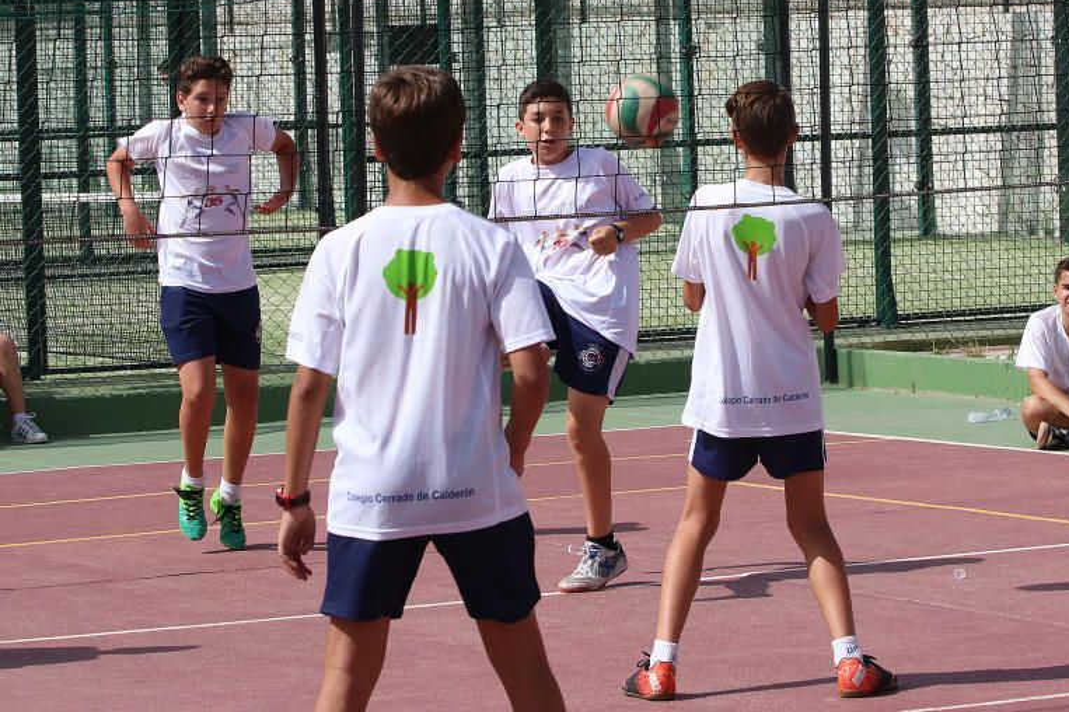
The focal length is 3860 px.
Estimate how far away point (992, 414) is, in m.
22.24
